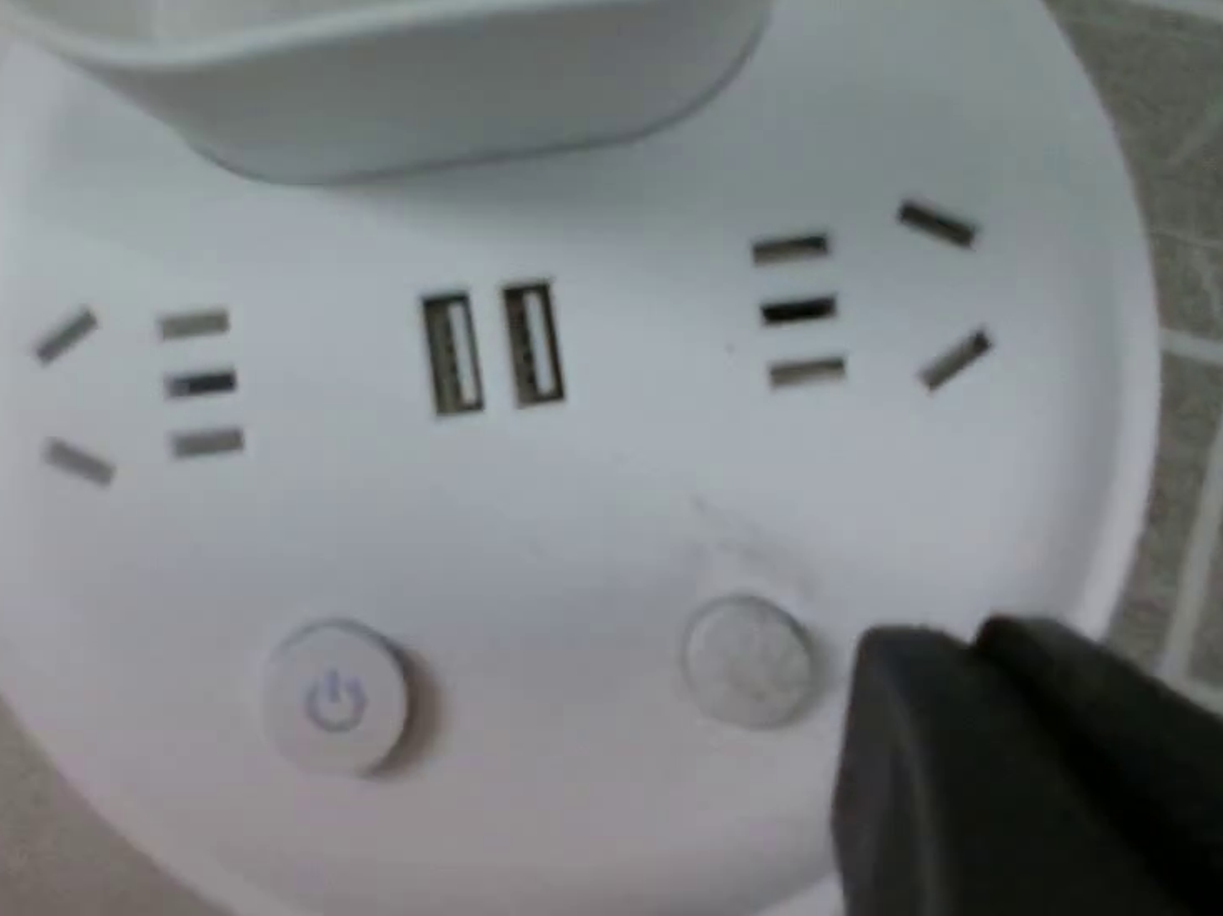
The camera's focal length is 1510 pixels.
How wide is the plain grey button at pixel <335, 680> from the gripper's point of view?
1.5 cm
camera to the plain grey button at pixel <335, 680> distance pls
15.5 cm
